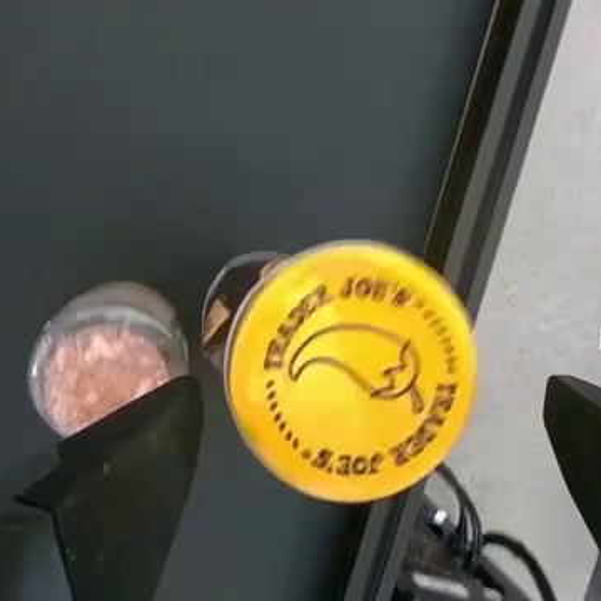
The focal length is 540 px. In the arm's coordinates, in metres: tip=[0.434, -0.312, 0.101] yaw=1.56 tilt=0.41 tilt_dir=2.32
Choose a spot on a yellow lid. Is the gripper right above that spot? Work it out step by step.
Yellow lid: at (353, 351)
Where the gripper would land: (371, 394)
Gap right in the image ~ -0.006 m
Gap up in the image ~ 0.010 m
Image right, in the arm's axes = (cos(yaw), sin(yaw)) = (cos(1.56), sin(1.56)) = (0.011, 1.000)
Image up, in the arm's axes = (-sin(yaw), cos(yaw)) = (-1.000, 0.011)
Move = gap right * image right + gap up * image up = -0.006 * (0.011, 1.000) + 0.010 * (-1.000, 0.011) = (-0.010, -0.006) m
New position = tip + move = (0.434, -0.312) + (-0.010, -0.006) = (0.424, -0.318) m
Distance to move = sqrt((-0.010)**2 + (-0.006)**2) = 0.012 m
Lined up (within 0.02 m)? 0.012 < 0.02, so yes
